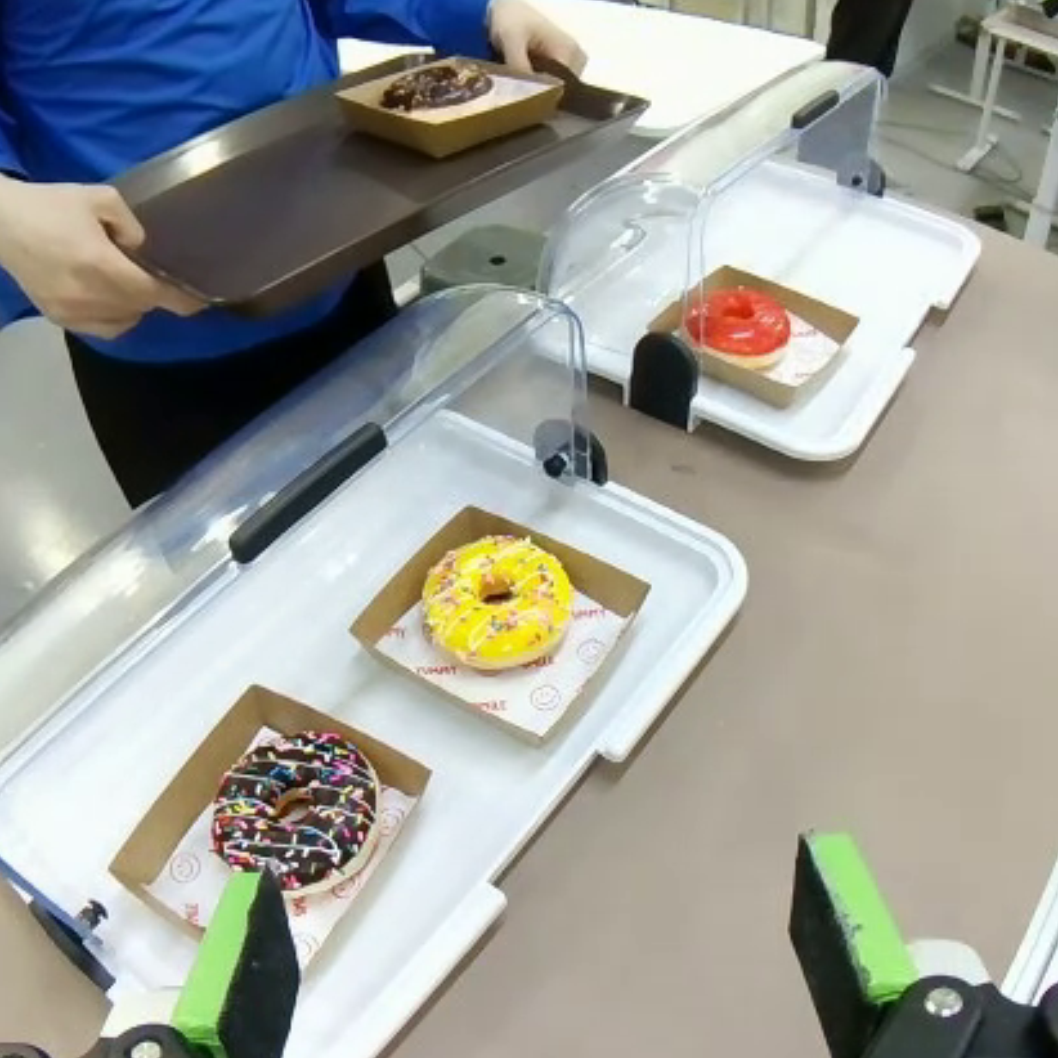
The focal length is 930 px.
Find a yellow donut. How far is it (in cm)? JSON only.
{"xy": [498, 598], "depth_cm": 58.4}
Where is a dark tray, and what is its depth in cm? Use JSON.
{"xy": [263, 212], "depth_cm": 56.7}
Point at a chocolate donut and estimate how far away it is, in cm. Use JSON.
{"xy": [297, 804], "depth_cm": 47.6}
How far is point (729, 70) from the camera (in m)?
1.269
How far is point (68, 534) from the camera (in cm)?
186.0
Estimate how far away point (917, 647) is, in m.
0.574
